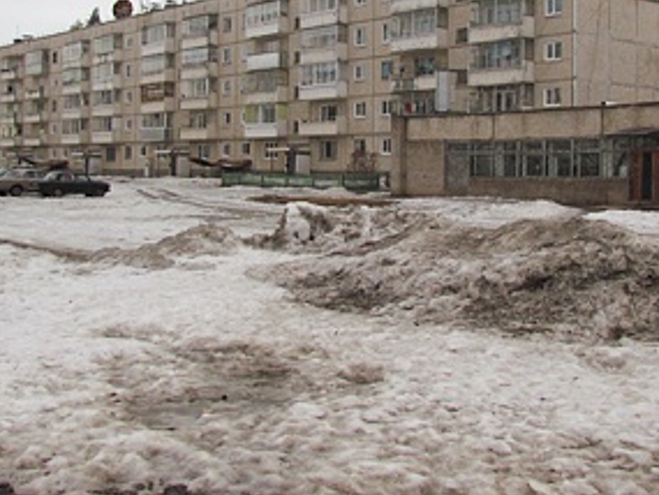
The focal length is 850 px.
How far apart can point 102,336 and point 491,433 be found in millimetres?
5075

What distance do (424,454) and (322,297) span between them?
6.55 metres

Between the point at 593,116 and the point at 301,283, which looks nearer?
the point at 301,283

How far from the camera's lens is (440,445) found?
5784 millimetres

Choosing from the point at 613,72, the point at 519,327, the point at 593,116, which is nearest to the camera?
the point at 519,327

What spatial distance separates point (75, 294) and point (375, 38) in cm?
5874

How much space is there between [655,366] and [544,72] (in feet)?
166

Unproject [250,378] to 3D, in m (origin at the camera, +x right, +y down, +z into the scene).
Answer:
(-0.70, 1.17, 7.87)

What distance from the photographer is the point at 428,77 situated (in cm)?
6202

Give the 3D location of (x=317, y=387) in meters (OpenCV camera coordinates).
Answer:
(-0.09, 1.19, 7.49)

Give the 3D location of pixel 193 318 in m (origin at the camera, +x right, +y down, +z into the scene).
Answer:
(-1.67, 0.85, 10.64)

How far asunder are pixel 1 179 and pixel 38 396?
1812 inches

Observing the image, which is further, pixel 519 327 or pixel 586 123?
pixel 586 123

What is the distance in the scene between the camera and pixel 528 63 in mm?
55802

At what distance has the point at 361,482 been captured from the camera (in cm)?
512

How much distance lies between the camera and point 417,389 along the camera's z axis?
728 centimetres

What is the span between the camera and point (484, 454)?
5591mm

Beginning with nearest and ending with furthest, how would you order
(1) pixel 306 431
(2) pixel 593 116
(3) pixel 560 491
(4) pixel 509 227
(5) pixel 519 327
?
(3) pixel 560 491 → (1) pixel 306 431 → (5) pixel 519 327 → (4) pixel 509 227 → (2) pixel 593 116

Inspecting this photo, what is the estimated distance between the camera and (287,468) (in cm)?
539

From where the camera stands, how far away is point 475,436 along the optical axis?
5976 millimetres

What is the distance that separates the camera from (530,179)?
4425 centimetres

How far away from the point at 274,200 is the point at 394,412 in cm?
3753
